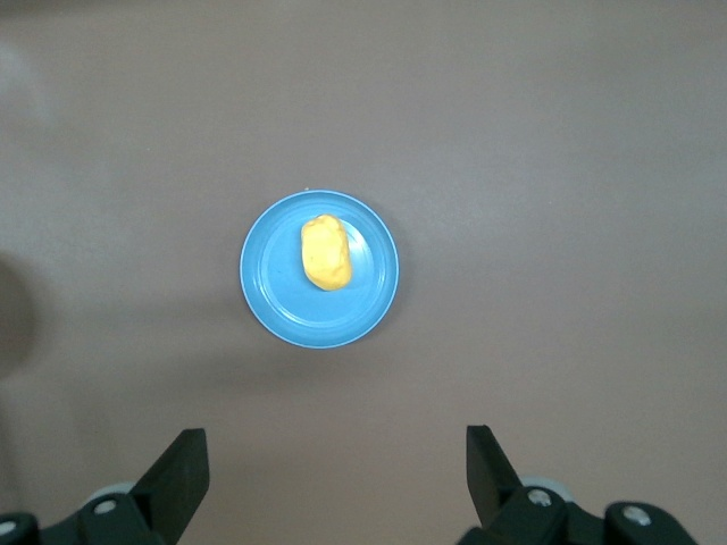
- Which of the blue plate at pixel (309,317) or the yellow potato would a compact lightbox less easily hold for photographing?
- The blue plate
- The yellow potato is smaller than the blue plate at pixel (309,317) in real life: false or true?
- True
